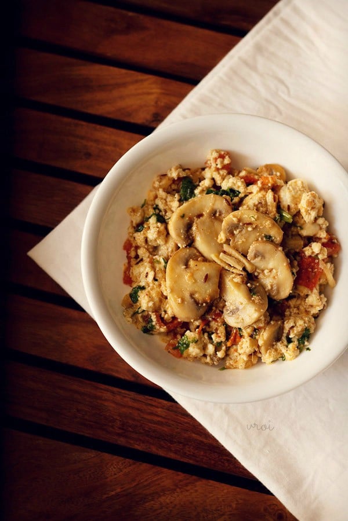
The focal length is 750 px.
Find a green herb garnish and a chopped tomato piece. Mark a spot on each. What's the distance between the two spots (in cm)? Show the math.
Green herb garnish: at (225, 192), depth: about 43.6 cm
Chopped tomato piece: at (127, 263), depth: about 45.3 cm
Gap in the image plane: about 7.1 cm
Depth gap = 45.3 - 43.6 = 1.7 cm
Distance = sqrt(gap in the image plane^2 + depth gap^2) = sqrt(7.1^2 + 1.7^2) = 7.3 cm
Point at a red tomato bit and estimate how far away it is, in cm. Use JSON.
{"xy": [308, 272], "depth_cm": 42.9}
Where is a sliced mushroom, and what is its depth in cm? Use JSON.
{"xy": [191, 283], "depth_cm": 41.5}
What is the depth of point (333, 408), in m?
0.48
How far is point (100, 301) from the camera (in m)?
0.43
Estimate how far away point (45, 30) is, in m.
0.54
